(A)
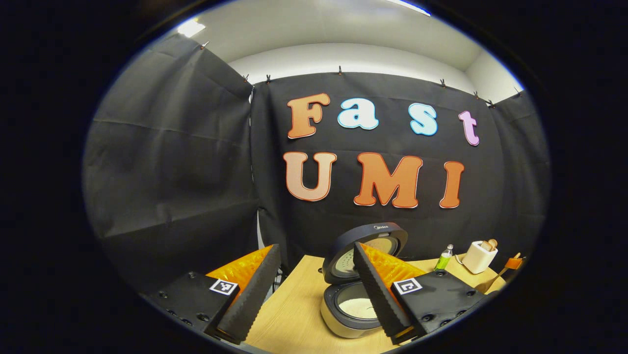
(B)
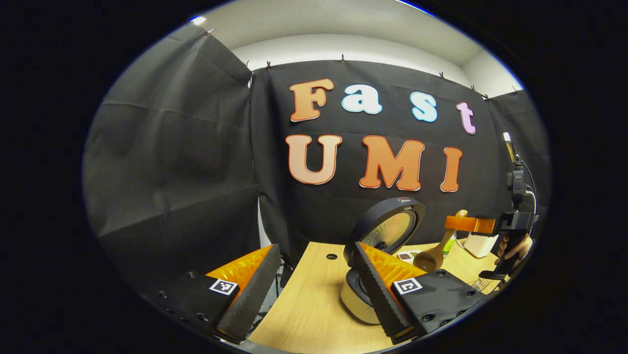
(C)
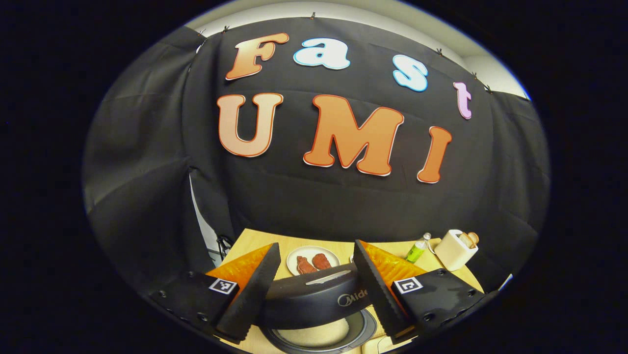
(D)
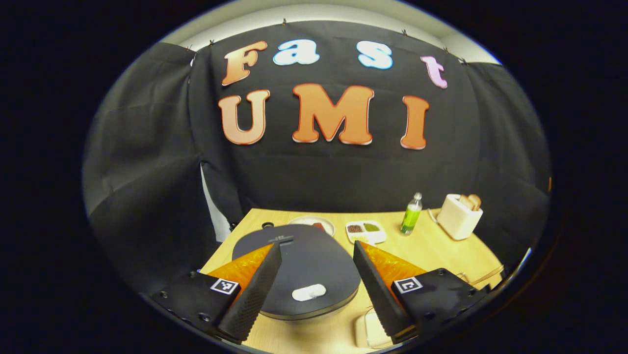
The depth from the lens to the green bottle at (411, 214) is 51 cm.
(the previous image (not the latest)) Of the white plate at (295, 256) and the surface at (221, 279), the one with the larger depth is the white plate at (295, 256).
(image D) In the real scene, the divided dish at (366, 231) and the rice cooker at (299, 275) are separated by 45 cm, point to point.
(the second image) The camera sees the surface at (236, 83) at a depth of 70 cm.
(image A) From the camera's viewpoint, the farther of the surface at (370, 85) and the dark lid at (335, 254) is the surface at (370, 85).
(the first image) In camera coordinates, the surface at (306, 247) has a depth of 96 cm.
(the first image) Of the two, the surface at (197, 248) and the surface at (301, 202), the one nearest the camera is the surface at (197, 248).
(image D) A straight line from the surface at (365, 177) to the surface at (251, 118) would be 65 cm long.
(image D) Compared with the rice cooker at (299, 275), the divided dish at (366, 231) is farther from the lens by 38 cm.
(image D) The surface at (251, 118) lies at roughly 67 cm from the camera.
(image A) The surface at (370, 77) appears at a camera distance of 77 cm.
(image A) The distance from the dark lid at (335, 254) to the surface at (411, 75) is 129 cm.
